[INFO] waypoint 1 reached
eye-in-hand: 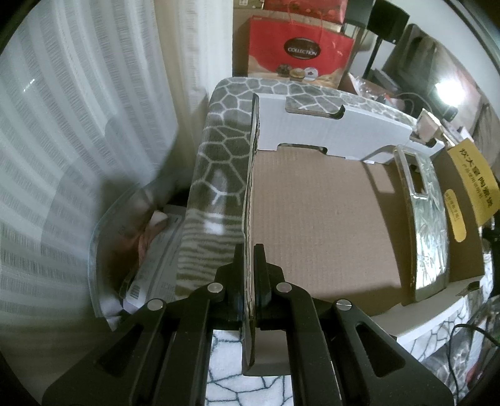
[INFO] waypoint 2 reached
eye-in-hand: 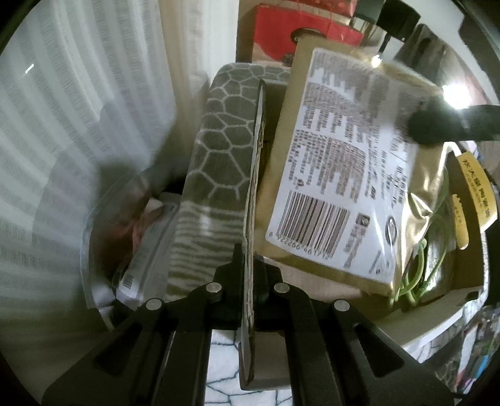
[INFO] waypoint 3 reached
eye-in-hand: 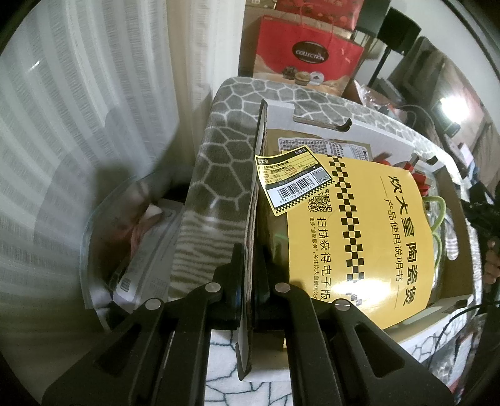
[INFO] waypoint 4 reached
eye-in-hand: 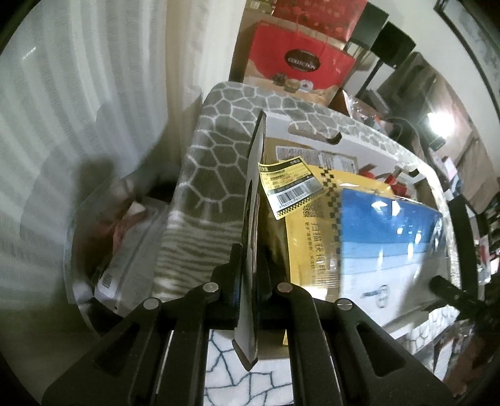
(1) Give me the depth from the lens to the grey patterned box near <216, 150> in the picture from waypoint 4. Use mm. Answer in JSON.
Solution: {"result_mm": 194}
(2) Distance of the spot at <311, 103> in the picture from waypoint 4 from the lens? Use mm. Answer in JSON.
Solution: {"result_mm": 275}
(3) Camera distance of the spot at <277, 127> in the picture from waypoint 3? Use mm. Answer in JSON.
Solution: {"result_mm": 145}
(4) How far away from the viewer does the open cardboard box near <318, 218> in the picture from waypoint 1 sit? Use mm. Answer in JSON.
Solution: {"result_mm": 150}
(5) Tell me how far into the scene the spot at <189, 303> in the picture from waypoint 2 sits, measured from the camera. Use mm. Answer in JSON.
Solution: {"result_mm": 66}
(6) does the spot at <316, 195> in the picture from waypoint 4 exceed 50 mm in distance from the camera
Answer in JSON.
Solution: {"result": true}
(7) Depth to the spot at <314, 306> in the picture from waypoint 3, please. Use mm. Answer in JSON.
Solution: {"result_mm": 68}
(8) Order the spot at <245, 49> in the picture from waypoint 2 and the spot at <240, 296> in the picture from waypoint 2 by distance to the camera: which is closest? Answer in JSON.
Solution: {"result": "spot at <240, 296> in the picture from waypoint 2"}
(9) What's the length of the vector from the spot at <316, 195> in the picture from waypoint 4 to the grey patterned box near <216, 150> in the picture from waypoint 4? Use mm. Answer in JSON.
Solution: {"result_mm": 118}
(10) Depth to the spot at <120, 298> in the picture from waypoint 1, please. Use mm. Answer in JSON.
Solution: {"result_mm": 319}
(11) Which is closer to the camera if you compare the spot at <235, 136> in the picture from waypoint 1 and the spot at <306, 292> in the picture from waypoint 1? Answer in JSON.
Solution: {"result": "spot at <306, 292> in the picture from waypoint 1"}
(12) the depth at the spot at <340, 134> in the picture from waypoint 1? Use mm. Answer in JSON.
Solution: {"result_mm": 157}
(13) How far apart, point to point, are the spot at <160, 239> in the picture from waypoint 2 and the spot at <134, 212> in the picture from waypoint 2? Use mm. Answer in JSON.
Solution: {"result_mm": 94}
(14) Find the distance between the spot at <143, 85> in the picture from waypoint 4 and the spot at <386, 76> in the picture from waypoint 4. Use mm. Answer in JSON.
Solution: {"result_mm": 1220}
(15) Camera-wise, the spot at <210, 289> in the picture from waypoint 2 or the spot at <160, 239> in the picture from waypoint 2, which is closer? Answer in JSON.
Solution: {"result": "spot at <210, 289> in the picture from waypoint 2"}
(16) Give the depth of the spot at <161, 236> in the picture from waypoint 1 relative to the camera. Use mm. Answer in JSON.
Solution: {"result_mm": 420}
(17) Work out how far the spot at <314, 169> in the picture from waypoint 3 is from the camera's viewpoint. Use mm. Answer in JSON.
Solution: {"result_mm": 114}
